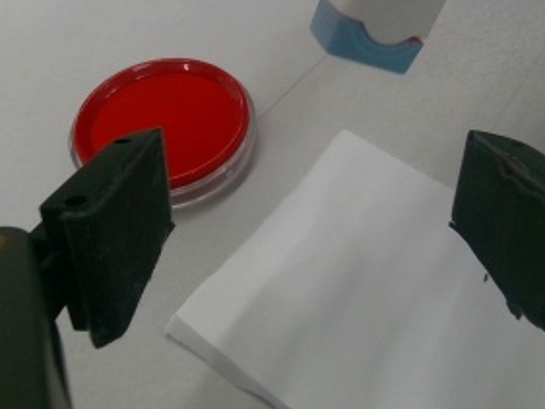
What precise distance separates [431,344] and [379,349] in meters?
0.018

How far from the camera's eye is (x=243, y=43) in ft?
0.759

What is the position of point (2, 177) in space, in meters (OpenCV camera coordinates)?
(-0.118, -0.012, 0.187)

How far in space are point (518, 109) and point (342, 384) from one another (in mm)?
154

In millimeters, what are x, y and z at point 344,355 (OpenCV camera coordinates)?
(24, 50, 139)

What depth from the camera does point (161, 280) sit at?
15.8 cm

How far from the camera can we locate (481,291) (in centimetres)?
14.9

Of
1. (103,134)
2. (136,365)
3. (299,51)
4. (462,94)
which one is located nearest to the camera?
(136,365)

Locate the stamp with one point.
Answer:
(383, 16)

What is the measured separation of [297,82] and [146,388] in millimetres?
153

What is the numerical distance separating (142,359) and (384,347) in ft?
0.266

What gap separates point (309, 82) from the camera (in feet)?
0.698

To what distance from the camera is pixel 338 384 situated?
135mm

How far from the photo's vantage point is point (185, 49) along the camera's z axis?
23.1 centimetres

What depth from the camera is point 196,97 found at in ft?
0.629

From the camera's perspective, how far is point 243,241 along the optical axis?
0.544ft

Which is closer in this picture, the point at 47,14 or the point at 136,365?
the point at 136,365

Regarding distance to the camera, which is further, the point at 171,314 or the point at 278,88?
the point at 278,88
